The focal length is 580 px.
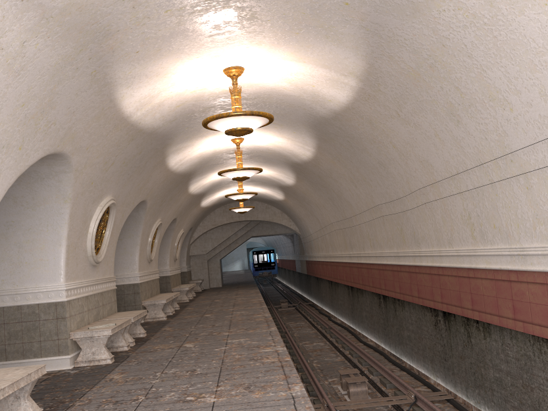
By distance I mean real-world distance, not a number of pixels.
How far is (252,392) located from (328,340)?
10.6m

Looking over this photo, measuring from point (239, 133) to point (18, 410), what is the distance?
436 centimetres

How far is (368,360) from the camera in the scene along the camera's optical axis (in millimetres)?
11731

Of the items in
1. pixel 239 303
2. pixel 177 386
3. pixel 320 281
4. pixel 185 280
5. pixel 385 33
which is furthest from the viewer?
pixel 185 280

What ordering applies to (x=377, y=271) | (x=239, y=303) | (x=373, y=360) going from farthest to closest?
(x=239, y=303) → (x=377, y=271) → (x=373, y=360)

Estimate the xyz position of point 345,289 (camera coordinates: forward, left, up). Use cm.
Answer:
(1806, -222, -259)

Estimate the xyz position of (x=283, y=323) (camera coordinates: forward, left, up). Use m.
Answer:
(19.62, -0.33, -3.97)

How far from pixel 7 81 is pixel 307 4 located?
301cm

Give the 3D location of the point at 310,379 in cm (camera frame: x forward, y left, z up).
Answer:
(1046, -65, -314)

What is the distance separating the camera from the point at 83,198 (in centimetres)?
878

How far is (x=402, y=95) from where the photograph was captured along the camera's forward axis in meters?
7.23

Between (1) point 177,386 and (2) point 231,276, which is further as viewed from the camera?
(2) point 231,276

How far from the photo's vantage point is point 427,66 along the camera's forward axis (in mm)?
6201

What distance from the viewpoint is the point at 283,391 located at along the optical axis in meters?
5.83

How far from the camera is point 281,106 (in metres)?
10.2

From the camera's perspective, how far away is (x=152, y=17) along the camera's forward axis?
593 centimetres

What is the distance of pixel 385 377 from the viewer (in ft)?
33.5

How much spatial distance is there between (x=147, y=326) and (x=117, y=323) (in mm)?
4201

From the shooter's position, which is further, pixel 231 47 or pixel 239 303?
pixel 239 303

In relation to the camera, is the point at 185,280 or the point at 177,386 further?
the point at 185,280

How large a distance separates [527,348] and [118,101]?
574cm

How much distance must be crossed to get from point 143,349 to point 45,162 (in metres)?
3.73

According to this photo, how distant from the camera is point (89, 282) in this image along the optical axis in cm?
979
